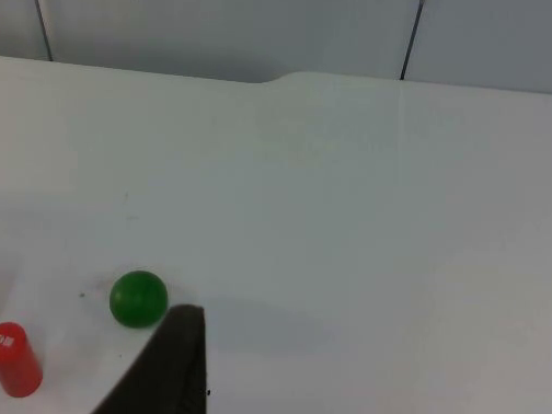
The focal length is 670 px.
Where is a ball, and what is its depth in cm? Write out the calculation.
Location: (138, 300)
Opposite edges: (110, 299), (168, 299)
Apparent size = 168 − 110 = 58 px
Physical size ≈ 4.4 cm
Distance = focal length × physical size / apparent size = 670 × 4.4 / 58 = 50.8 cm
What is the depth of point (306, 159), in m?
0.655
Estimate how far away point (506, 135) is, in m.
0.684
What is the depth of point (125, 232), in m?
0.590
